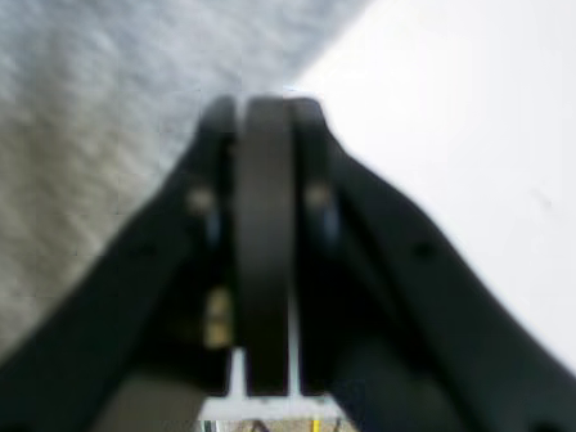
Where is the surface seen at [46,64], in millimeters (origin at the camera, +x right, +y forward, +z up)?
(-56, 161, 35)

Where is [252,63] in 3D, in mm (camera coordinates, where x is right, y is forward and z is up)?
(-8, 157, 34)

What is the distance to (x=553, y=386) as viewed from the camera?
0.065 meters

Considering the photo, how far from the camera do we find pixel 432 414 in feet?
0.228

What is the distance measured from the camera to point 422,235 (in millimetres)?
86

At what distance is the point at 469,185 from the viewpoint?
0.157 metres

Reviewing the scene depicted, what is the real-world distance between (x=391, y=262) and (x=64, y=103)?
0.106 m

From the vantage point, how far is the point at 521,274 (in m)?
0.157

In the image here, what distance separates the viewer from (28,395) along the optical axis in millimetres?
64

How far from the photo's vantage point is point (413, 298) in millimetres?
76

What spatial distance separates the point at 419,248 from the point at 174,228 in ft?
0.099

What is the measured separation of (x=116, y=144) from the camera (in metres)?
0.160

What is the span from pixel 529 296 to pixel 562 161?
0.031m

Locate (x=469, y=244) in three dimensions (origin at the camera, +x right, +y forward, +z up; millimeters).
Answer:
(40, 158, -6)

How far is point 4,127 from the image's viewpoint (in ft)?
0.532

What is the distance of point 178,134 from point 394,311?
0.305 feet
